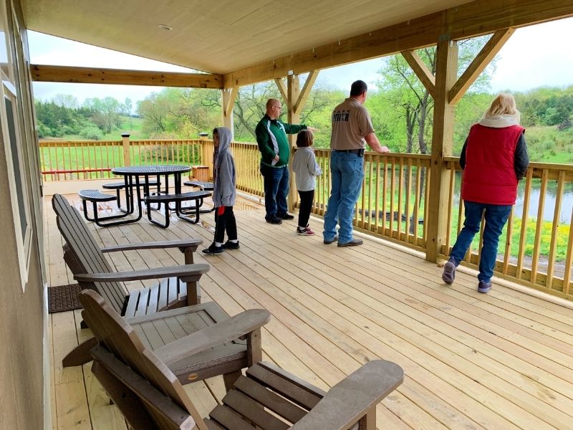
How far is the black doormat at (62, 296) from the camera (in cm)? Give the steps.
Edges: (47, 299), (79, 299)
Actual size ≈ 25.6 cm
Size in the image = 79 − 47 = 32 px
Focal length ≈ 430 px
Depth = focal length × actual size / size in the image = 430 × 25.6 / 32 = 344.0 cm
